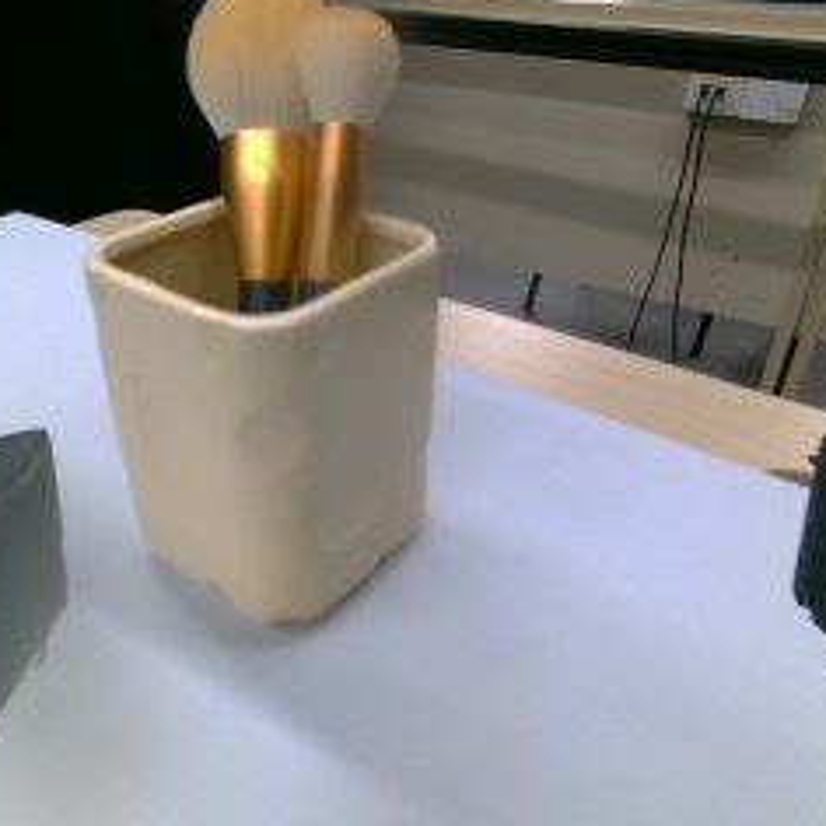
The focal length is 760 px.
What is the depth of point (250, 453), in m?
0.20
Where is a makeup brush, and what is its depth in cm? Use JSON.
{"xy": [348, 40], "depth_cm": 21.0}
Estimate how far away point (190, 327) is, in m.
0.18
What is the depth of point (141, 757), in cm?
20.2
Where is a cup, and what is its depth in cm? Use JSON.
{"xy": [271, 400], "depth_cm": 18.6}
